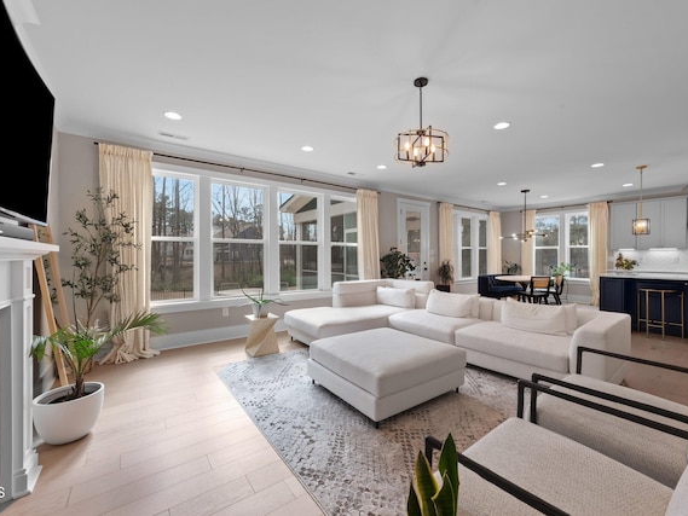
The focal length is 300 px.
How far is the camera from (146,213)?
12.5 feet

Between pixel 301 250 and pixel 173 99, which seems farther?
pixel 301 250

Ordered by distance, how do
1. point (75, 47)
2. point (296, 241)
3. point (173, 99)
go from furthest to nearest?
point (296, 241), point (173, 99), point (75, 47)

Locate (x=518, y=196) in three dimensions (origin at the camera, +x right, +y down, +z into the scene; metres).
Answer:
(4.24, -1.49, 7.27)

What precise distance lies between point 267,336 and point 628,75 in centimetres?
425

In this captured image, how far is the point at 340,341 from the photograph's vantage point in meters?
2.75

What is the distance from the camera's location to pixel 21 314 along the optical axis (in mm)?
1662

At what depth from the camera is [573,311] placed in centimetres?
290

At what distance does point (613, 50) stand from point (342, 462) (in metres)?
3.29

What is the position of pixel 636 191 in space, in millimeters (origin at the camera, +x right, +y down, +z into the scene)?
(6497, -1470, 6559)

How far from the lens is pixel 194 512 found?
1.49 m

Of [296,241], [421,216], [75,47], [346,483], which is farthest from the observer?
[421,216]

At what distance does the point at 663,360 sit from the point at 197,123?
5.92 meters

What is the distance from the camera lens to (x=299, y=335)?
13.2ft

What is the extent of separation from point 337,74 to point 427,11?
84cm

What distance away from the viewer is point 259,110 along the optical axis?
3.05 metres

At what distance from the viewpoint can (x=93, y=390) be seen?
2.21 meters

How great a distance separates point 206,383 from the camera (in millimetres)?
2931

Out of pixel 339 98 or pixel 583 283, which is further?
pixel 583 283

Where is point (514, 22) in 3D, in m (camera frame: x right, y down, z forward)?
(1.06, -1.46, 1.86)

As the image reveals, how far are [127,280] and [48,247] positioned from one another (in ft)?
6.46

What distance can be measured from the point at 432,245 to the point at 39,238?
21.6 feet
